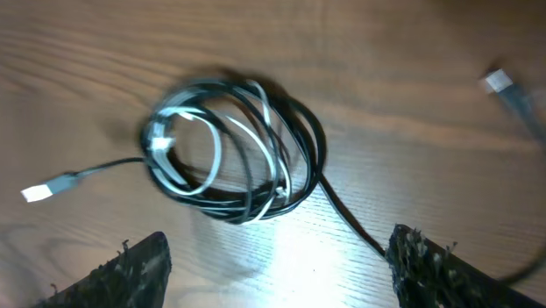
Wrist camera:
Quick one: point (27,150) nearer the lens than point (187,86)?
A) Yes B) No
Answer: B
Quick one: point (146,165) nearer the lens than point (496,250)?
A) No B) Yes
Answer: A
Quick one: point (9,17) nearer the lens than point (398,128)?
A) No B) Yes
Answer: A
